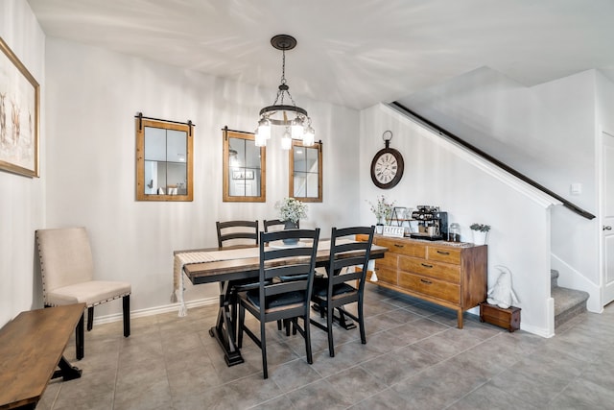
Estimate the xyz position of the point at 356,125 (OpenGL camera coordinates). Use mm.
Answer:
(824, 1328, -4977)

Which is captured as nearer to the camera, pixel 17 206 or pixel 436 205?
pixel 17 206

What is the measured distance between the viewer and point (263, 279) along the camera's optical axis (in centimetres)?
206

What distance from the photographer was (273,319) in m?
2.15

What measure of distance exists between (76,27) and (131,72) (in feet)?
1.91

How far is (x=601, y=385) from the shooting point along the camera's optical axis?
201 centimetres

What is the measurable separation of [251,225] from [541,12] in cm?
322

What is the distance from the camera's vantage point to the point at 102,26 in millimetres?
2631

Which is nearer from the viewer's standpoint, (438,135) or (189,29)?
(189,29)

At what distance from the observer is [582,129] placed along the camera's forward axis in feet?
10.9

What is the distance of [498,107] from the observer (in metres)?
3.97

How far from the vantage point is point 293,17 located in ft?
8.09

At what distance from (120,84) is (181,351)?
2.71 metres

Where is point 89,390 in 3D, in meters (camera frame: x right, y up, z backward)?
(-1.42, -1.21, -1.95)

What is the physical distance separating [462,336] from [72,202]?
3937 mm

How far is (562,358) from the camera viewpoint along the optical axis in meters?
2.36

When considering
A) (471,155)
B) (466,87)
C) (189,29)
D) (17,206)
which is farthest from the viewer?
(466,87)

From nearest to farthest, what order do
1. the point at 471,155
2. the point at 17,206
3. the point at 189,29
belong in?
1. the point at 17,206
2. the point at 189,29
3. the point at 471,155

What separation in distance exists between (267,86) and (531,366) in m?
3.97

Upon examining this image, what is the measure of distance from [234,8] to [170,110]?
151cm

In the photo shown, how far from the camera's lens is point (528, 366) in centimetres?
225

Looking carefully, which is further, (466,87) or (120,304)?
(466,87)

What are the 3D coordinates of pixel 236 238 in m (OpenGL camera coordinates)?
(-0.82, -0.39, -3.46)
